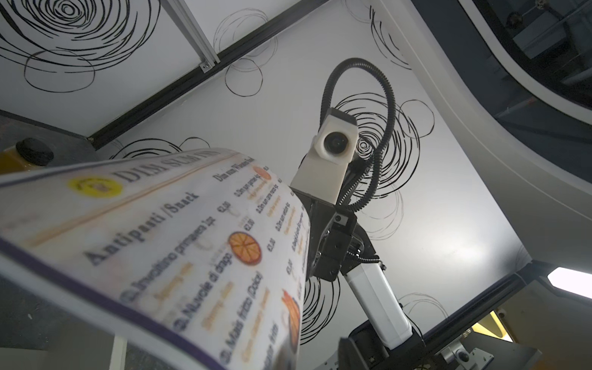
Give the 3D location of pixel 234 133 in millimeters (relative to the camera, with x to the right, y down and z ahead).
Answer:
(-186, -146, 799)

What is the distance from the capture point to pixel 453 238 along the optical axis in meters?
0.705

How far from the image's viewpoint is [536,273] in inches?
25.49

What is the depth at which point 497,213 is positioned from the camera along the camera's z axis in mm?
700

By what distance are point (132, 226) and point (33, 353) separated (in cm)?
46.1

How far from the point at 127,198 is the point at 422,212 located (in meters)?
0.764

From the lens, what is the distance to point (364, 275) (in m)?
0.383

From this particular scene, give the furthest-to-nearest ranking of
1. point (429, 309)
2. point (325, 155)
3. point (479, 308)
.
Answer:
point (429, 309)
point (479, 308)
point (325, 155)

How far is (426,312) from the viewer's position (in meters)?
0.698

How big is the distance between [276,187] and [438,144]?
727 mm

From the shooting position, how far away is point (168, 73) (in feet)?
2.521

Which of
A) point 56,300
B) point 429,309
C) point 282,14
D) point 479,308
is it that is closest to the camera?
point 56,300

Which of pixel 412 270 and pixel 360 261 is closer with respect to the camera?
pixel 360 261

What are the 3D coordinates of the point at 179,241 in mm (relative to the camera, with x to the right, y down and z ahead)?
(-37, 17, 84)

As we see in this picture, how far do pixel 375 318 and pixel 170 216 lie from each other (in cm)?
41.8

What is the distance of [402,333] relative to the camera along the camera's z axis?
420 mm

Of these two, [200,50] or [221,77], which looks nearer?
[200,50]

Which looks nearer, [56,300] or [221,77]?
[56,300]

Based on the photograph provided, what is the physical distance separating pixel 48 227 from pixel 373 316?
1.440ft

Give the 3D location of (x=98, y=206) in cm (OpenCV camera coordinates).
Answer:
(-5.8, 0.6, 7.9)

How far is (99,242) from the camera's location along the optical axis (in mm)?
69

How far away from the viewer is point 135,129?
80.2 cm

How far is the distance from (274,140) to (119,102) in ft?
1.462
